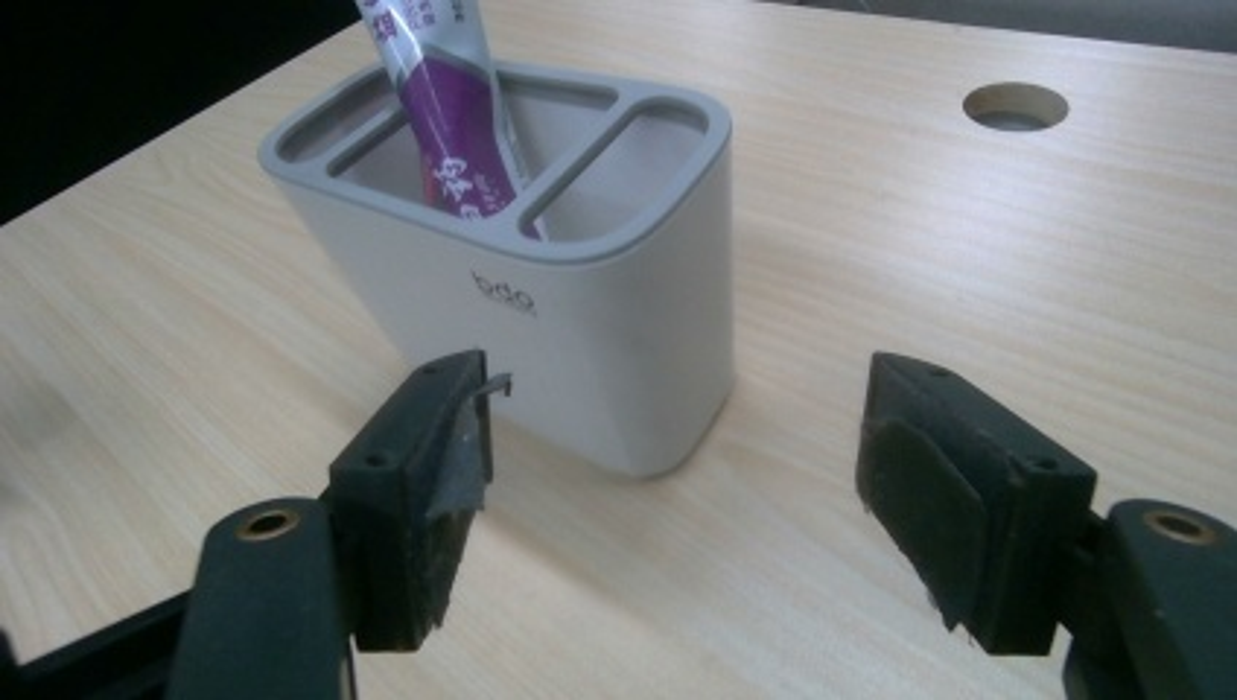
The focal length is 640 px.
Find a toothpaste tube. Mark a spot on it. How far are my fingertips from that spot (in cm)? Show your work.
Where the fingertips would meet: at (667, 398), depth ≈ 11.2 cm
Toothpaste tube: at (427, 33), depth ≈ 18.5 cm
Ahead = object depth − fingertip depth = 18.5 − 11.2 = 7.3 cm
Right of the fingertips ≈ -6.4 cm
Down from the fingertips ≈ -10.2 cm
Straight-line distance = √(ahead² + right² + down²) = √(7.3² + (-6.4)² + (-10.2)²) = 14.1 cm
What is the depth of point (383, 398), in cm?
28.2
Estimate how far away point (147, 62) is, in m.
0.603
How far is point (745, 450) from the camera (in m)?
0.235
